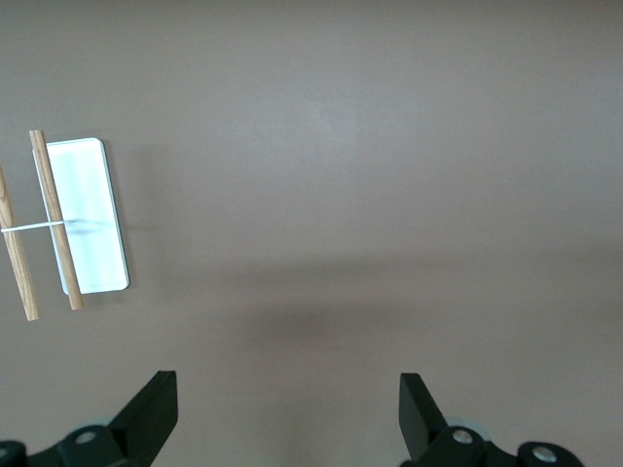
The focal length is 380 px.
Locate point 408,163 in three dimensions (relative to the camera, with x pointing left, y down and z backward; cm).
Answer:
(-14.1, -11.1, -56.7)

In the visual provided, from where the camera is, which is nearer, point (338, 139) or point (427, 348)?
point (338, 139)

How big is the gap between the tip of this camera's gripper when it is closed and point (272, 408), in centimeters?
53.2

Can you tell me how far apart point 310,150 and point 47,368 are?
0.577 m

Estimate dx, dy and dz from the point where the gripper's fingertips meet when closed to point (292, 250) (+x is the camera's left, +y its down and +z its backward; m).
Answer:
(0.024, -0.042, -0.430)

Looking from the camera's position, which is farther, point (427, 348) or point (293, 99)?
point (427, 348)

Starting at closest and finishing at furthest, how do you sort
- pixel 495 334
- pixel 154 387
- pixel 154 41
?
pixel 154 387
pixel 154 41
pixel 495 334

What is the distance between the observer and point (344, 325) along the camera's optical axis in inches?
24.11

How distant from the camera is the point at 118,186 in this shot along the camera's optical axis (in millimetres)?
582

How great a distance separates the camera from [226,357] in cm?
62.7

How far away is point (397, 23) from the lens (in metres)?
0.534

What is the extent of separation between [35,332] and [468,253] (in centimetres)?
72.3

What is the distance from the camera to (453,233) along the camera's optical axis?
0.583 metres

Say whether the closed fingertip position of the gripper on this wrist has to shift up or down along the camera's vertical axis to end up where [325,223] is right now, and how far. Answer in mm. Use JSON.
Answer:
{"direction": "up", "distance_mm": 85}

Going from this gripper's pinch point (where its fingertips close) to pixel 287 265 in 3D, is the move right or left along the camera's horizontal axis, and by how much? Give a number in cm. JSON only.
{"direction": "left", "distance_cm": 3.2}

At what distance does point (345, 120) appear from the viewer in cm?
55.8

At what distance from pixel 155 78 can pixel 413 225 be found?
44.5 centimetres

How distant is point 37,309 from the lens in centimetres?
50.6

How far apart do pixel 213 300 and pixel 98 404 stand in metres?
0.284

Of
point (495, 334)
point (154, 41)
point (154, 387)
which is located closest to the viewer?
point (154, 387)

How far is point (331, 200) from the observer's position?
579 mm

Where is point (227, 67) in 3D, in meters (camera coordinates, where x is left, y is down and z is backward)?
(0.128, -0.249, -0.550)

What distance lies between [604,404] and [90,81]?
3.170ft

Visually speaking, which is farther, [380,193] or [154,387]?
[380,193]

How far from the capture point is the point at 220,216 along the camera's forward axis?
0.587m

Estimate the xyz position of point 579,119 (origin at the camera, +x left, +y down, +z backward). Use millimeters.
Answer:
(-390, -175, -550)

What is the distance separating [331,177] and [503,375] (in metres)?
0.432
